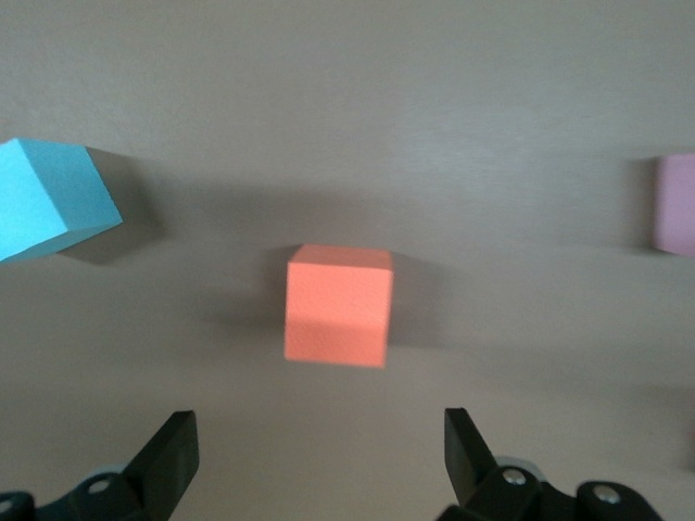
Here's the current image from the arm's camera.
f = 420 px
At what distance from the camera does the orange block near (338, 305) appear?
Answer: 228 millimeters
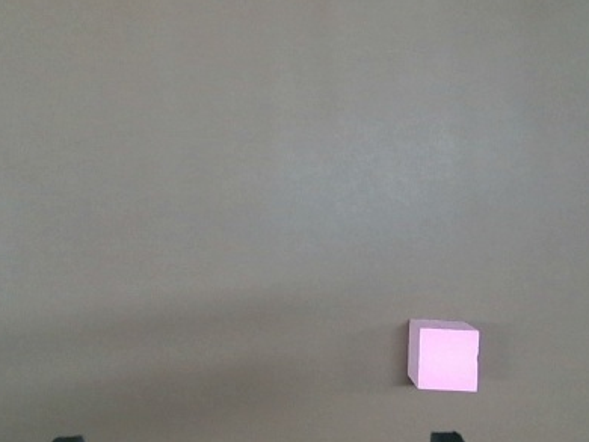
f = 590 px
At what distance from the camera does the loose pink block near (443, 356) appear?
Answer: 579 millimeters
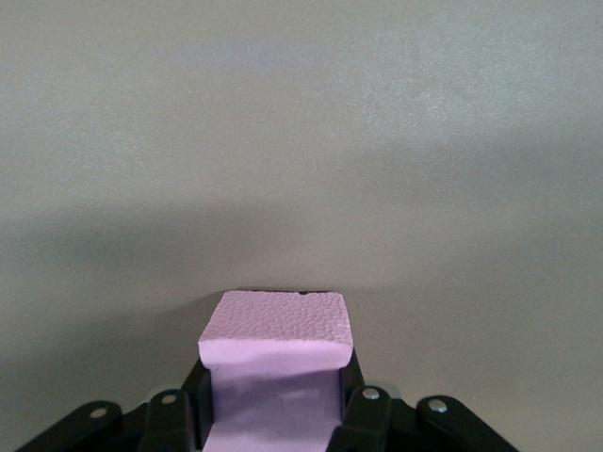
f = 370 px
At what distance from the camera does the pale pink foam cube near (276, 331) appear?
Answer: 141 millimeters
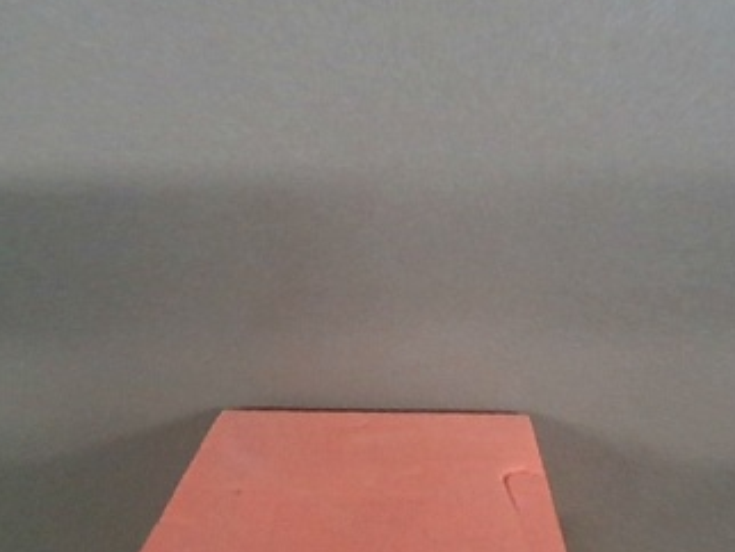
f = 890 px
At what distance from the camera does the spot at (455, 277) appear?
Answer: 167 millimeters
